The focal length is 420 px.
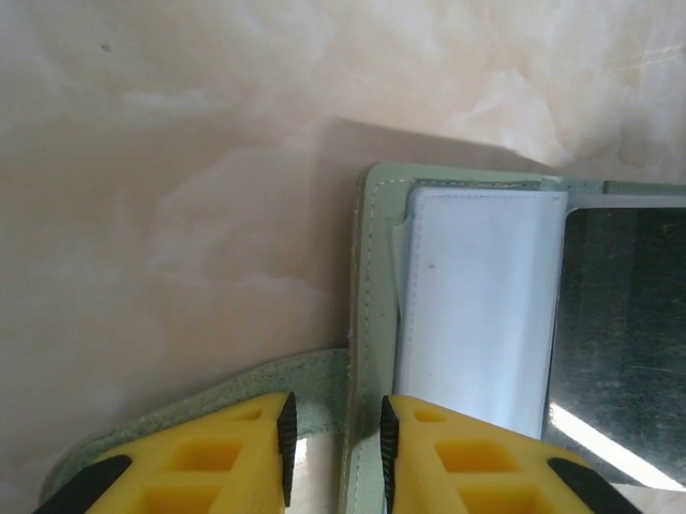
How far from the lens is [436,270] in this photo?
10.1 cm

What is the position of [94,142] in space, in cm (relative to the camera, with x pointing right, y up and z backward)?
(-4.0, 2.0, -6.9)

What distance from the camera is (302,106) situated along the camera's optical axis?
3.37 inches

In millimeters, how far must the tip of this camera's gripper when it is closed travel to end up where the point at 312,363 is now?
13

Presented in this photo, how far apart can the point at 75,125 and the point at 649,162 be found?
0.179m

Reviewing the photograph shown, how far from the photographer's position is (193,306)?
8.2cm

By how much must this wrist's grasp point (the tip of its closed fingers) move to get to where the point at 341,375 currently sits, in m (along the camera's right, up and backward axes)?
(0.000, 0.007, -0.006)

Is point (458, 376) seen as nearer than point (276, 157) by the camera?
No

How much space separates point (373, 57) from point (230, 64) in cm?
3.2

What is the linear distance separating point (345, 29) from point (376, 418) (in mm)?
87

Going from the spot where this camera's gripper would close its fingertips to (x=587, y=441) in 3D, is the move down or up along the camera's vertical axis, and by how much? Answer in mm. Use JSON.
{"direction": "down", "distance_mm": 19}

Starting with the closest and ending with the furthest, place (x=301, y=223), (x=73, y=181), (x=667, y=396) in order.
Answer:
(x=73, y=181), (x=301, y=223), (x=667, y=396)

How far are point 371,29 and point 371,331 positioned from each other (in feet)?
0.217

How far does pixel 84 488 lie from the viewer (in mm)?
55

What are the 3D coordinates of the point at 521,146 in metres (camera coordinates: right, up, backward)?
(0.052, 0.032, -0.119)

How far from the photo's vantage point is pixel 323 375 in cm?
9.8

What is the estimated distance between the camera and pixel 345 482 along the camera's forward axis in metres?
0.101

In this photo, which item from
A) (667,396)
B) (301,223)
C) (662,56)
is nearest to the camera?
(301,223)

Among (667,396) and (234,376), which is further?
(667,396)

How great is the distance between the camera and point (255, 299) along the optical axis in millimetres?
88

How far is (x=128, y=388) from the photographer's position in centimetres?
7.9

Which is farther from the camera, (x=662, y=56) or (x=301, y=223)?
(x=662, y=56)

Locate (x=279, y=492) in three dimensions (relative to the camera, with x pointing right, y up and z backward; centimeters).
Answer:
(-1.0, -4.1, -7.4)

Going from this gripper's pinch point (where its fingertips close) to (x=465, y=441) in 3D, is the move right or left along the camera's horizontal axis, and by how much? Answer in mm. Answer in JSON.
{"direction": "right", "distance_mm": 21}

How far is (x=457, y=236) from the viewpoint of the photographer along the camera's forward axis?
10.1cm

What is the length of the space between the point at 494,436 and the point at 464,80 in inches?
3.24
